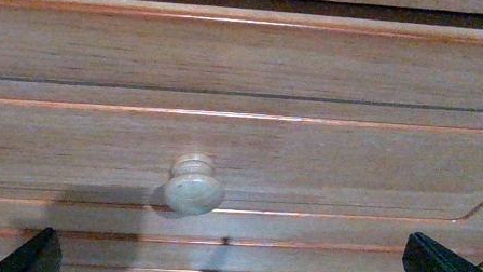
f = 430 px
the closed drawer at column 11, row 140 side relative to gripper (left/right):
Left
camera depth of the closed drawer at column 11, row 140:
15.6 cm
